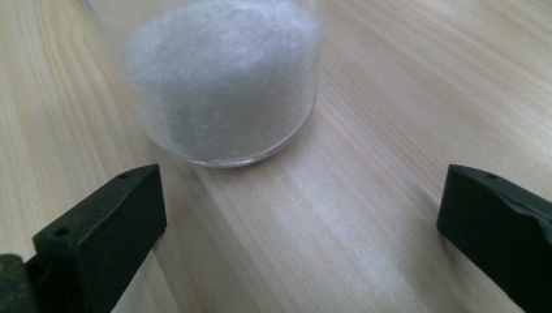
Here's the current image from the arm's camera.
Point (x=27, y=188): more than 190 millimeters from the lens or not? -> No
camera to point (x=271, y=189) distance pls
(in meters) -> 0.13 meters
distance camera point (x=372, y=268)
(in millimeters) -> 112 millimeters
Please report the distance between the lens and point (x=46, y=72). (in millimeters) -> 168 millimeters
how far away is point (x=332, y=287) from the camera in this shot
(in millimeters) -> 109 millimeters
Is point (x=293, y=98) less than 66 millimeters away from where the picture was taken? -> No
